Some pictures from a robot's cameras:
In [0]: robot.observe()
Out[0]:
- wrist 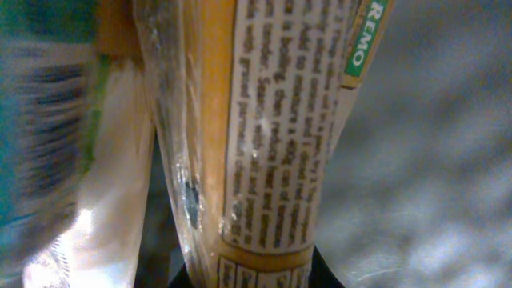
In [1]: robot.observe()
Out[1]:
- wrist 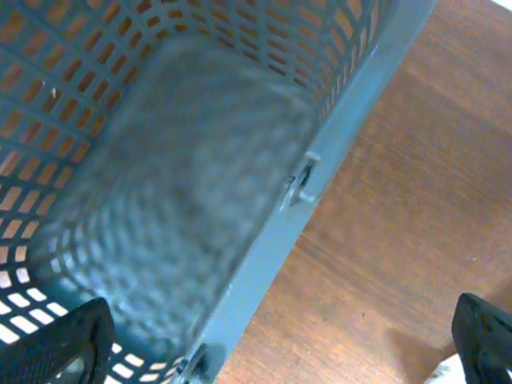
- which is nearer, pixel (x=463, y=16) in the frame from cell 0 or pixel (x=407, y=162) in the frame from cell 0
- pixel (x=463, y=16) in the frame from cell 0
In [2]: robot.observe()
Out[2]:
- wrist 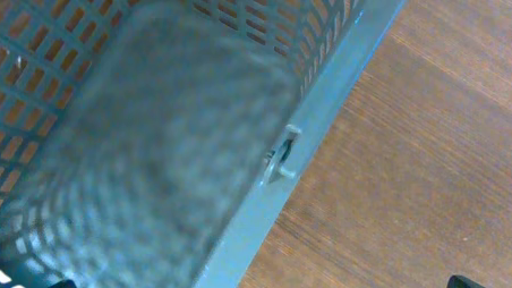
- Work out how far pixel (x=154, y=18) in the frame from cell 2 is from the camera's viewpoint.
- around 0.447m
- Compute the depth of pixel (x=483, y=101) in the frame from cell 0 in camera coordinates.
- around 0.118m
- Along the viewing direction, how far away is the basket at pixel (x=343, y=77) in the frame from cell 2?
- around 0.160m
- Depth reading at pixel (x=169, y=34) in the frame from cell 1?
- around 0.439m
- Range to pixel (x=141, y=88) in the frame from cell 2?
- around 0.433m
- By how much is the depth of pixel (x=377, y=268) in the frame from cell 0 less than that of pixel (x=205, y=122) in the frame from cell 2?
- 0.269m
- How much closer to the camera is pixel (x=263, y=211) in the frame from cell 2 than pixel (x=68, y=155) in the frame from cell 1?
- 0.257m
